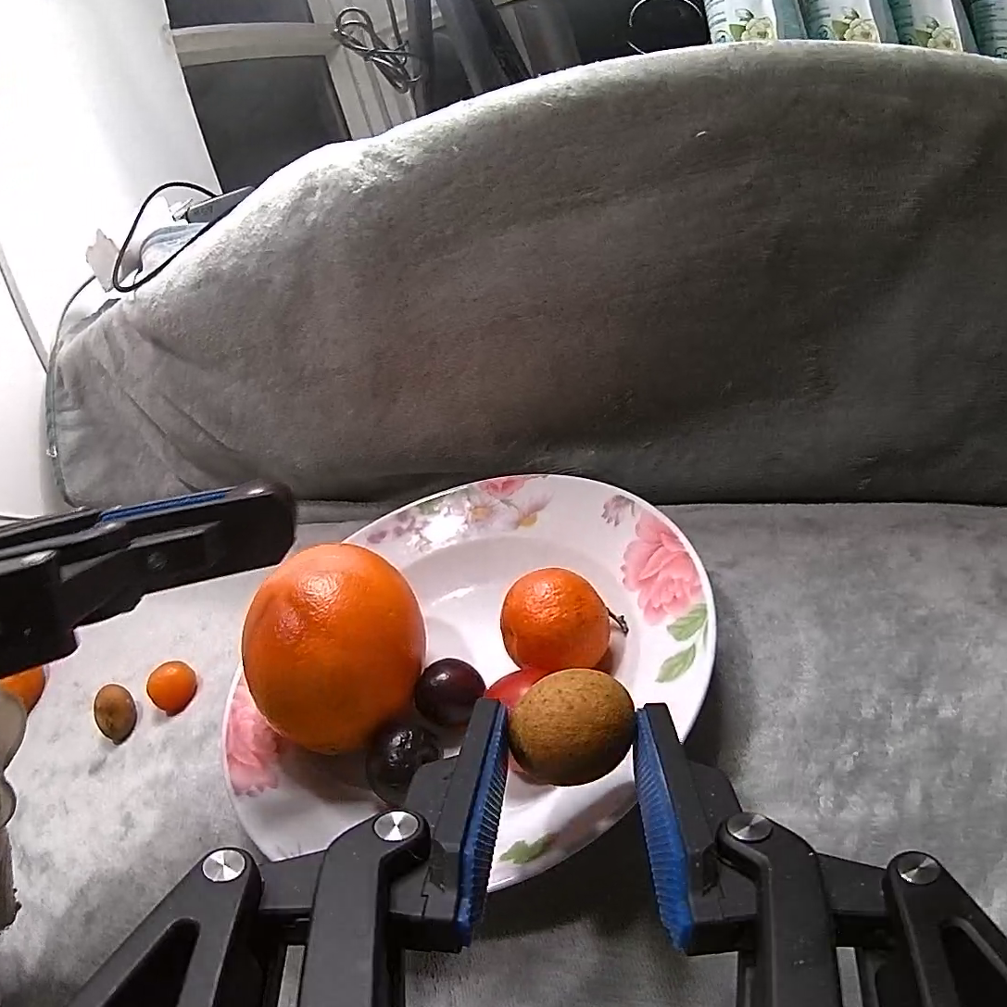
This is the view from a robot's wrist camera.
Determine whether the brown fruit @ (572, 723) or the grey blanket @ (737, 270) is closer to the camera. brown fruit
